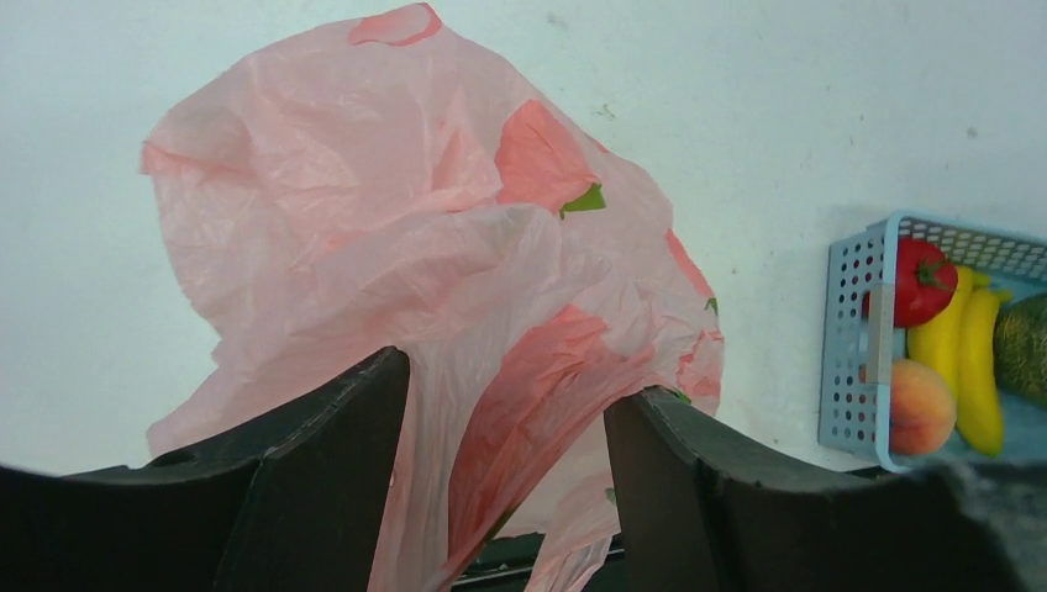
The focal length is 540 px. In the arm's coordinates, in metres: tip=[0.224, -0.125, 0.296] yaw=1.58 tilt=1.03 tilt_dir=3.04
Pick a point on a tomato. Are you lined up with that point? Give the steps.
Tomato: pixel (925, 283)
Where the gripper would land if it went straight down: (499, 363)
Error right in the picture ≈ 0.381 m
Error up in the picture ≈ 0.074 m
Picture right, in the arm's axes = (cos(yaw), sin(yaw)) = (cos(1.58), sin(1.58)) = (-0.009, 1.000)
Picture up, in the arm's axes = (-sin(yaw), cos(yaw)) = (-1.000, -0.009)
Move = error right × picture right + error up × picture up = 0.381 × (-0.009, 1.000) + 0.074 × (-1.000, -0.009) = (-0.077, 0.380) m
Target = tip + move = (0.224, -0.125) + (-0.077, 0.380) = (0.147, 0.255) m
Length of the move = √((-0.077)² + 0.380²) = 0.388 m
Lined up (within 0.02 m)? 0.388 ≥ 0.02, so no
